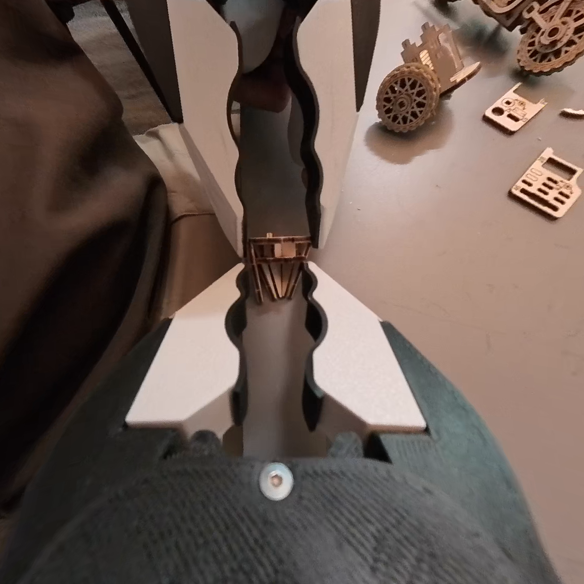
Depth of the surface at (515, 440) from the viewer in m? Round it. Return JSON. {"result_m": 0.13}
Measure the surface at (27, 104) to the larger built model at pixel (539, 9), straight line. Answer in m. Round it. Return JSON. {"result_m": 0.31}
Depth reading at the grey table at pixel (449, 315) in m? Round it. Return JSON. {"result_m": 0.15}
Is it more than 0.1 meters from the camera to the larger built model at pixel (539, 9)? Return JSON. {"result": true}
Which is nearer to the camera, would you say: the surface at (146, 357) or the surface at (331, 135)? Return JSON. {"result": "surface at (146, 357)"}
distance camera the surface at (27, 104)
Answer in m. Round it. Return JSON. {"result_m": 0.16}
